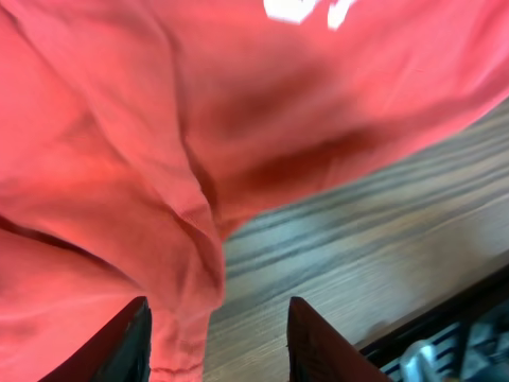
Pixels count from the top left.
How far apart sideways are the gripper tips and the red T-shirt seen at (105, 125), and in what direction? Centering the tool tip on the red T-shirt calls for a sideways translation of 1.5 inches to the left.
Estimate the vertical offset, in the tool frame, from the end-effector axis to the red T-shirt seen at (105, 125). For the arm to point straight at the red T-shirt seen at (105, 125), its up/down shift in the tool frame is 1.6 inches up.
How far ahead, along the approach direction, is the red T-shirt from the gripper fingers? Projected onto the approach axis, the distance from the fingertips to the red T-shirt comes to 1.7 inches.
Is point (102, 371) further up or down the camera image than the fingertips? In the camera image, point (102, 371) appears further down.
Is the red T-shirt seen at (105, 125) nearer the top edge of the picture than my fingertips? Yes.
